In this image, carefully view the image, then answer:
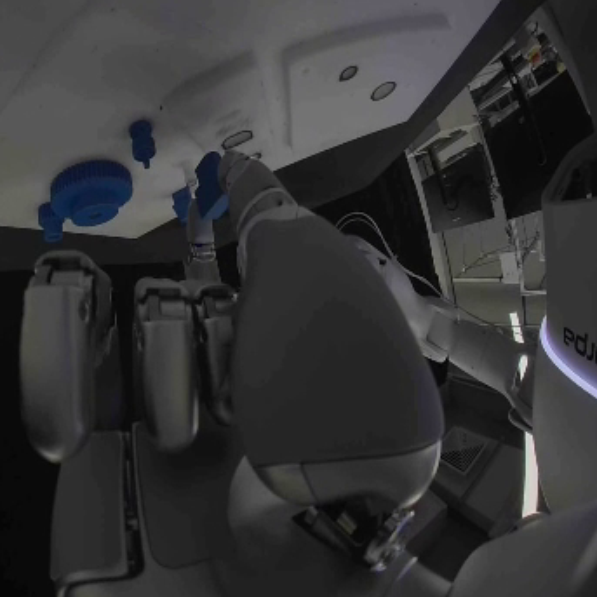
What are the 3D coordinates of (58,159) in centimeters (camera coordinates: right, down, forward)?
(-13.3, -5.9, 7.4)

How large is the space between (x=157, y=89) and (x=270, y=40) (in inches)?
2.36

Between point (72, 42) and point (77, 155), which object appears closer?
point (72, 42)

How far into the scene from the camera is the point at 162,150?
0.13m

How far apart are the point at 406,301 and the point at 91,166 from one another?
52.9cm

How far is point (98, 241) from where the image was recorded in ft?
0.68

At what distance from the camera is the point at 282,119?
0.509 ft

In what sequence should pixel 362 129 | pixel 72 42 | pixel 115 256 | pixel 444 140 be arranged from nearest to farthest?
pixel 72 42 → pixel 362 129 → pixel 115 256 → pixel 444 140

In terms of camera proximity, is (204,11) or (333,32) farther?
(333,32)

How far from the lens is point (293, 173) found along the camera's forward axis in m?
0.29

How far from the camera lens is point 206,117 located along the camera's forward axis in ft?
0.35

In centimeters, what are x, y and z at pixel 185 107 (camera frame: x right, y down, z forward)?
(-5.6, -7.8, 9.3)

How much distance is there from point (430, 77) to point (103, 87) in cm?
24.2

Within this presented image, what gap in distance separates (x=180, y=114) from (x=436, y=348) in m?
0.58

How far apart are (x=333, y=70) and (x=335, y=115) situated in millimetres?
61

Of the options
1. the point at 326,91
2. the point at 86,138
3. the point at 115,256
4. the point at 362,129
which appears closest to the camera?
the point at 86,138

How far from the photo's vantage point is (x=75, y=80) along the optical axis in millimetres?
47

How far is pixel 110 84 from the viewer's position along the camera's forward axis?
0.06 m

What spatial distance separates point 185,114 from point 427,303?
21.63 inches

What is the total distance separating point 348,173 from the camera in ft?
1.35

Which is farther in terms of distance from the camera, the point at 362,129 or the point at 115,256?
the point at 115,256

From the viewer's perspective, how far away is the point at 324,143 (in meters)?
0.23

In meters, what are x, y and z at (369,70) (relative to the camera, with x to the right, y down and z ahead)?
(0.053, -0.115, 0.121)
